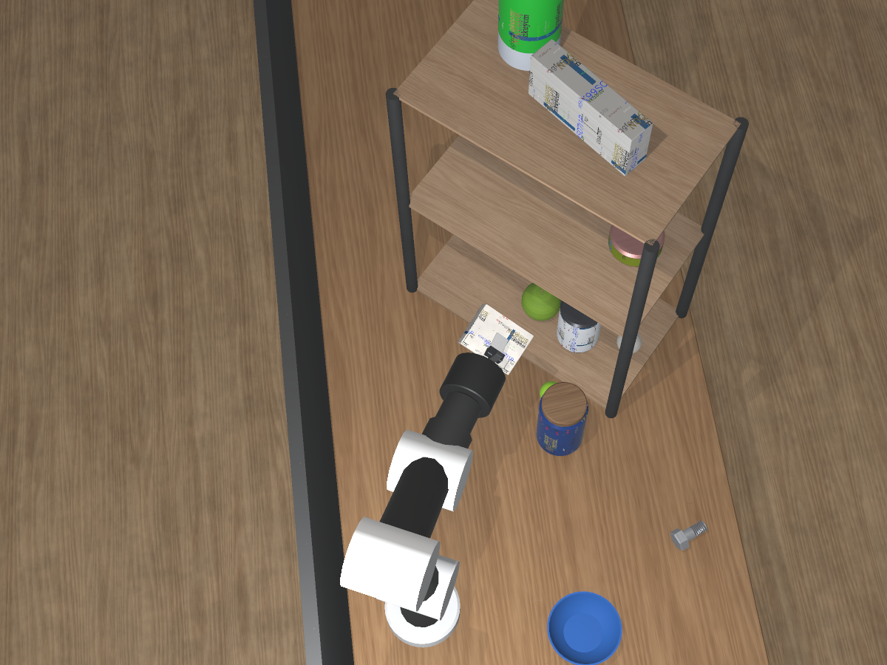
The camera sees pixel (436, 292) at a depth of eight feet.
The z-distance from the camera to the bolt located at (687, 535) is seven feet.
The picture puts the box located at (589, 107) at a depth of six feet.
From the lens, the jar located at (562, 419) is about seven feet away.
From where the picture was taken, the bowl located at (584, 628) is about seven feet away.
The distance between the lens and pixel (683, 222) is seven feet.
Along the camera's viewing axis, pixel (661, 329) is eight feet out.
